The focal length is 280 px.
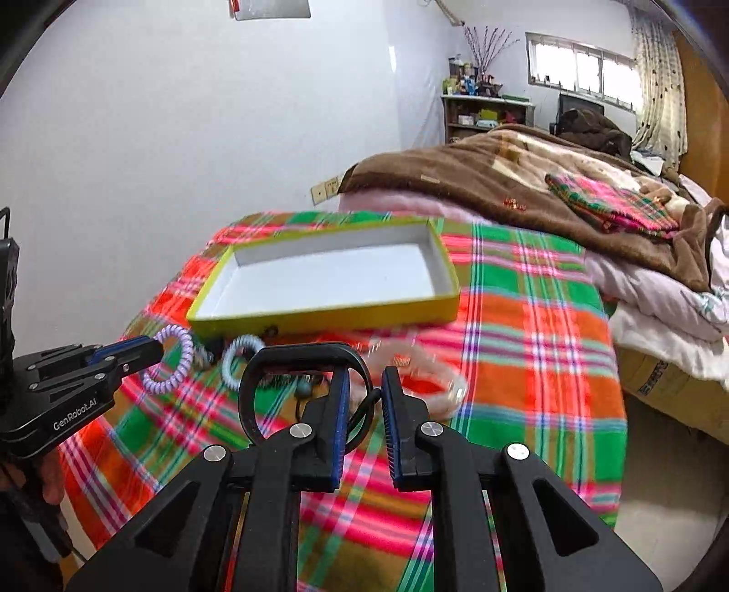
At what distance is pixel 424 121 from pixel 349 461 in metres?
2.173

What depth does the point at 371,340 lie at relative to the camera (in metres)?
0.252

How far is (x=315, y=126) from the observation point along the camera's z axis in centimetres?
108.1

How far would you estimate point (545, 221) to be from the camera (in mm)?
421

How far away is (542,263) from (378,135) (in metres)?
1.472

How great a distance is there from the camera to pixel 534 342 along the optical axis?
0.714 feet

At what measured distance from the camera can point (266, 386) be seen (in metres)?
0.226

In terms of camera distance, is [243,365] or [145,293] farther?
[145,293]

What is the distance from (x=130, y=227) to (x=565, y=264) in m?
1.099

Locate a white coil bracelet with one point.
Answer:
[242,348]

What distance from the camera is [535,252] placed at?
0.316 m

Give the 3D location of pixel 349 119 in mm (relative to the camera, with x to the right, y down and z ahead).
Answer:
(-65, -960, 1208)

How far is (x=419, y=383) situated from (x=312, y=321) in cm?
11.6

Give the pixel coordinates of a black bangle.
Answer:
(292, 364)

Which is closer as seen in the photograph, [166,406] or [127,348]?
[127,348]

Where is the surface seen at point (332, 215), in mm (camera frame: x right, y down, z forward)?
(-49, -152, 451)

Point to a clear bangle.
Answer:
[428, 387]

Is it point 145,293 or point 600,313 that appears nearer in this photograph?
point 600,313

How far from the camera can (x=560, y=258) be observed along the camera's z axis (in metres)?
0.301

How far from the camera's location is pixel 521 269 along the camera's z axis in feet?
0.969
